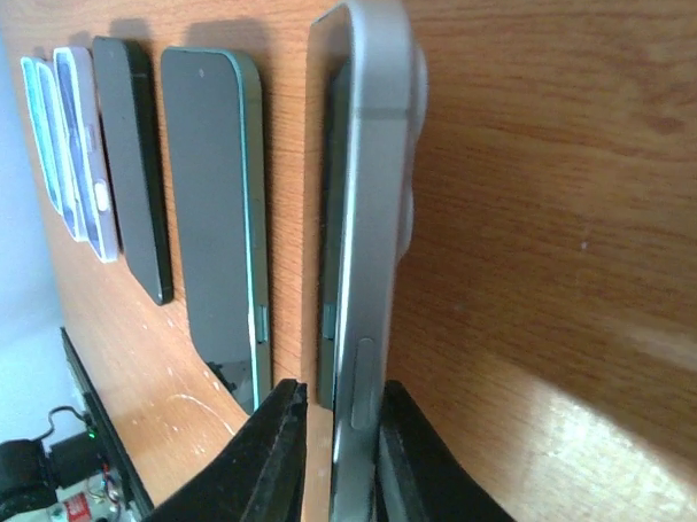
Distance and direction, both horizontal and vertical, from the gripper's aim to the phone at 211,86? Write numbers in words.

Four centimetres left and five centimetres up

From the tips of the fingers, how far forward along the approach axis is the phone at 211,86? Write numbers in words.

Nine centimetres

